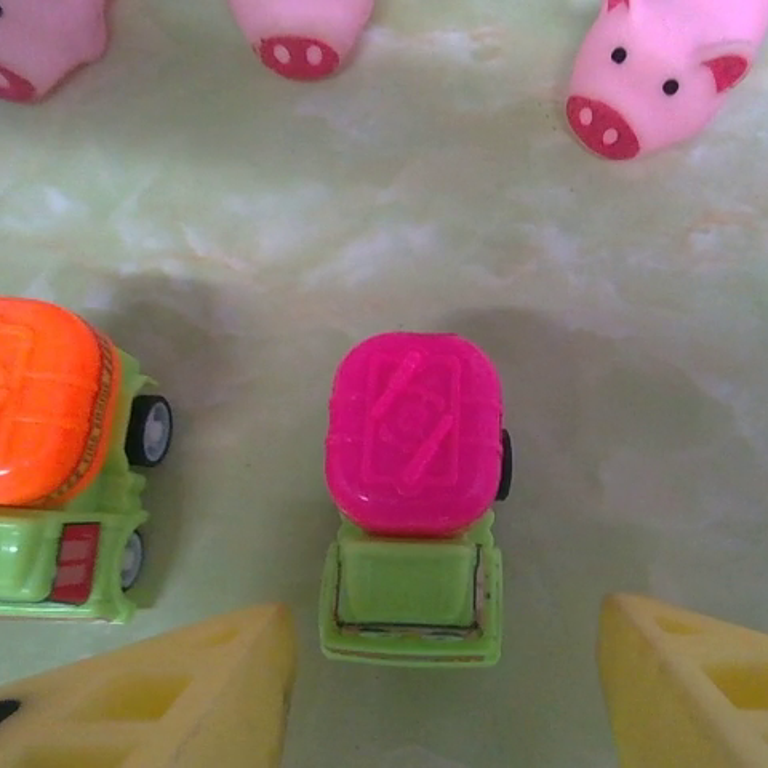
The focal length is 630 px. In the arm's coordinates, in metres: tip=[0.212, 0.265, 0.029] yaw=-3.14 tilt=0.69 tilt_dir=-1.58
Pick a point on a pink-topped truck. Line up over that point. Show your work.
Pink-topped truck: at (413, 480)
Where the gripper would land: (448, 629)
Offset right in the image ≈ -0.004 m
Offset up in the image ≈ 0.021 m
Image right, in the arm's axes = (cos(yaw), sin(yaw)) = (cos(-3.14), sin(-3.14)) = (-1.000, -0.002)
Image up, in the arm's axes = (-sin(yaw), cos(yaw)) = (0.002, -1.000)
Move = offset right × image right + offset up × image up = -0.004 × (-1.000, -0.002) + 0.021 × (0.002, -1.000) = (0.004, -0.021) m
Goal = tip + move = (0.212, 0.265) + (0.004, -0.021) = (0.216, 0.244) m
Distance to move = √(0.004² + (-0.021)²) = 0.021 m
Lined up to begin with (within 0.02 m)? 0.021 ≥ 0.02, so no
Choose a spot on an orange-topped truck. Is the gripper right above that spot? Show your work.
Orange-topped truck: at (24, 448)
Where the gripper would land: (448, 629)
Offset right in the image ≈ -0.056 m
Offset up in the image ≈ 0.025 m
Image right, in the arm's axes = (cos(yaw), sin(yaw)) = (cos(-3.14), sin(-3.14)) = (-1.000, -0.002)
Image up, in the arm's axes = (-sin(yaw), cos(yaw)) = (0.002, -1.000)
Move = offset right × image right + offset up × image up = -0.056 × (-1.000, -0.002) + 0.025 × (0.002, -1.000) = (0.056, -0.025) m
Goal = tip + move = (0.212, 0.265) + (0.056, -0.025) = (0.268, 0.240) m
Distance to move = √(0.056² + (-0.025)²) = 0.061 m
Lined up (within 0.02 m)? 0.061 ≥ 0.02, so no
